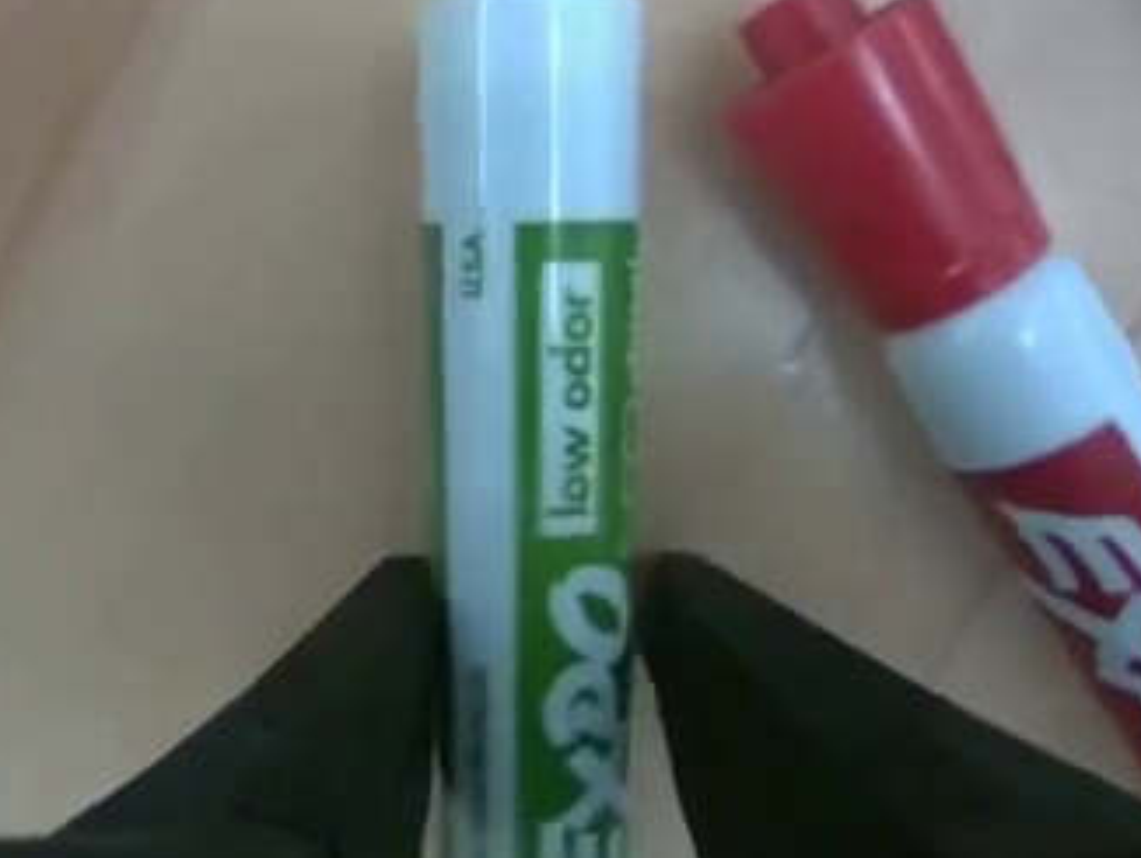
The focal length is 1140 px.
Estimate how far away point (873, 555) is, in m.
0.09
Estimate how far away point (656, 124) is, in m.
0.09
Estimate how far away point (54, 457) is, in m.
0.09
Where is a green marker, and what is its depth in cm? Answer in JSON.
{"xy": [533, 390], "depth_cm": 7.8}
